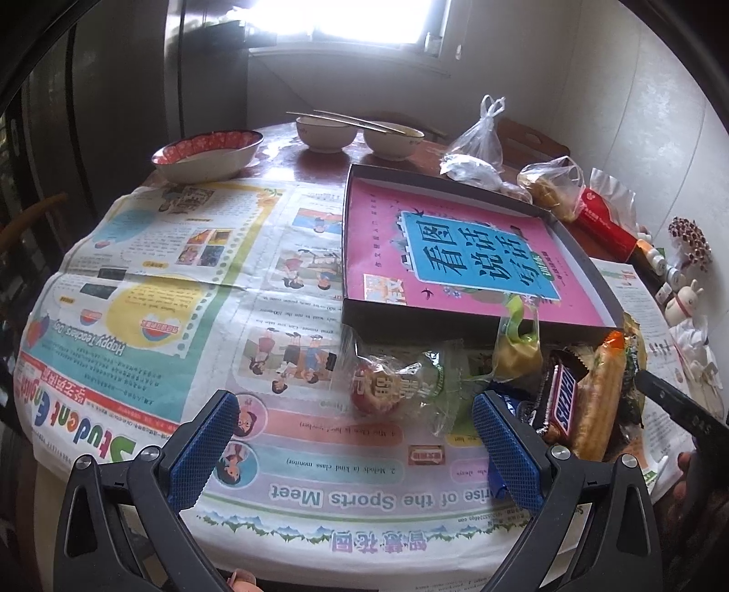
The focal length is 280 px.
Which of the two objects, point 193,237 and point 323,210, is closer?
point 193,237

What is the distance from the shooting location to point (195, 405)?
13.8 centimetres

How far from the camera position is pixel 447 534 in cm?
10.9

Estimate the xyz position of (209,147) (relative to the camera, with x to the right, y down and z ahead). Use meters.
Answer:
(-0.249, -0.275, 0.363)

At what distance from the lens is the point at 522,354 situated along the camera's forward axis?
14.5cm

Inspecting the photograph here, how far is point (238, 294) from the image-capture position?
19.8cm

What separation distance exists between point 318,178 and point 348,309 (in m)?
0.275

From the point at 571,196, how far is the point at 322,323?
1.799ft

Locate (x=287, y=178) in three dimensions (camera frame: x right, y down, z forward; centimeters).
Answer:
(-9.8, -18.3, 34.6)

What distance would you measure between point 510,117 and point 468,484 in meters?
1.552

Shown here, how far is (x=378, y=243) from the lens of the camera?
0.815 feet

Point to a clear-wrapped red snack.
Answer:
(387, 387)

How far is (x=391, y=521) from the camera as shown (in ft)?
0.374

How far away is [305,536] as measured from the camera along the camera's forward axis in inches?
4.05

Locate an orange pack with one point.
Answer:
[597,410]

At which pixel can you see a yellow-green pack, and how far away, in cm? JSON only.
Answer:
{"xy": [517, 351], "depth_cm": 14.7}

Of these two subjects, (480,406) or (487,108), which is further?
(487,108)

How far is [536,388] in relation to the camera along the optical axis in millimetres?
152

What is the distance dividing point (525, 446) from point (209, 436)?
0.335 feet

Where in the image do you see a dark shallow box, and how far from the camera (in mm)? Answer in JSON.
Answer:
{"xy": [582, 266], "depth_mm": 274}

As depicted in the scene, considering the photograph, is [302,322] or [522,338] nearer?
[522,338]
